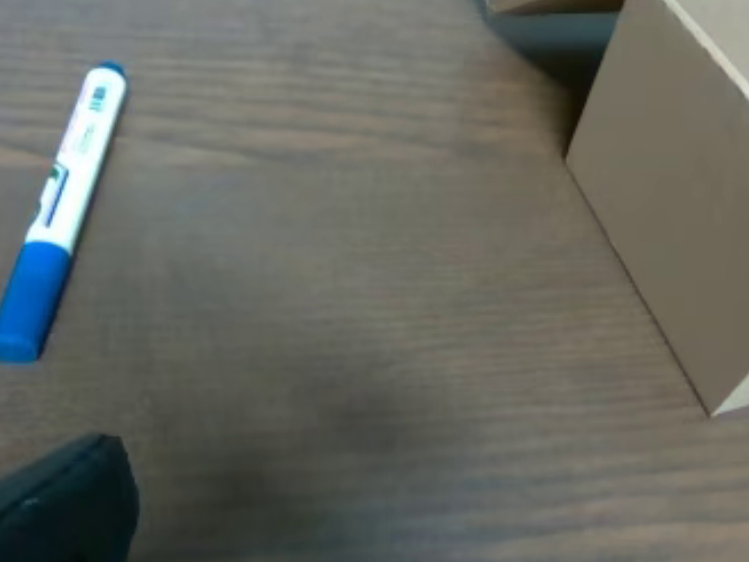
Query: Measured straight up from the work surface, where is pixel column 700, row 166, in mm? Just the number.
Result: 70
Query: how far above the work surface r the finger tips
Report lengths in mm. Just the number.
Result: 131
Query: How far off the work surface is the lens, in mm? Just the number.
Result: 222
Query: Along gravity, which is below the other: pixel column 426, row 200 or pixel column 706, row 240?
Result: pixel column 426, row 200
